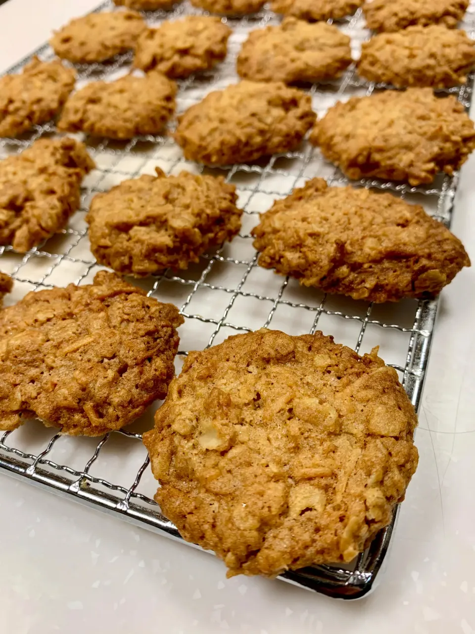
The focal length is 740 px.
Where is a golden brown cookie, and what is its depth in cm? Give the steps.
Location: (282, 450)
Endpoints: (153, 468), (413, 432)
Span in pixels = √((413 − 153)² + (468 − 432)²) = 262 px
Physical span ≈ 7.0 cm
Depth = focal length × physical span / span in pixels = 740 × 7.0 / 262 = 19.8 cm
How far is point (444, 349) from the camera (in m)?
0.244
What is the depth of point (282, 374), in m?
0.210
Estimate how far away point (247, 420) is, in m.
0.203
